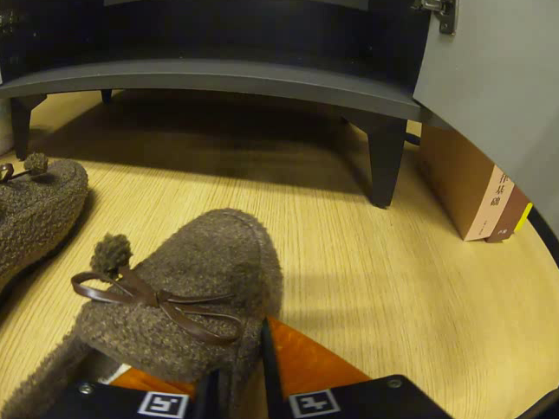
1. depth of pixel (295, 172)
(in m) No need to be exact. Number only.
0.32
2. Quick check: how far is pixel (227, 22) from the shoe cabinet near (208, 80) in m? No need to be exact. Number only.
0.29
3. What distance is pixel (135, 316) from the camera at in m? No need to be exact. Number only.
0.09
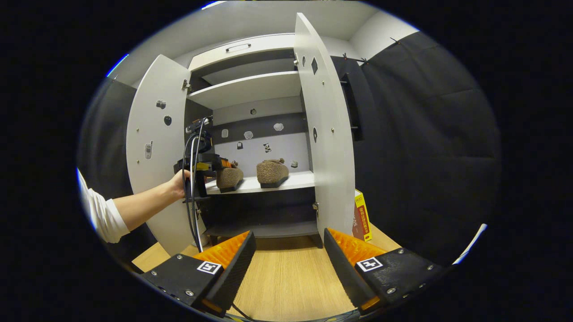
4. depth of pixel (381, 73)
(in m) No need to be exact. Number only.
0.67
5. Quick check: how far is pixel (302, 137) from pixel (369, 112) in m? No need to be exact. Number only.
0.58
6. What distance is pixel (324, 218) from the camera at in m? No need to be exact. Number only.
0.33
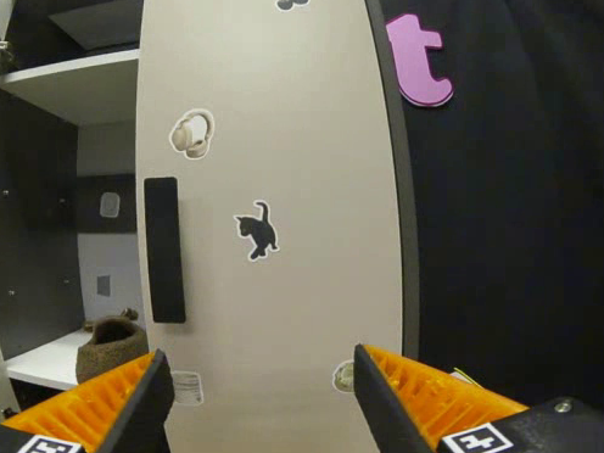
7. depth of pixel (270, 183)
(in m) No need to be exact. Number only.
0.37
8. Quick check: how far is the brown shoe near (110, 346) from pixel (498, 245) in m? No need to be exact. Number only.
0.82
9. What distance is the brown shoe near (110, 346) from the camera at in m? No need to be exact. Number only.
0.36
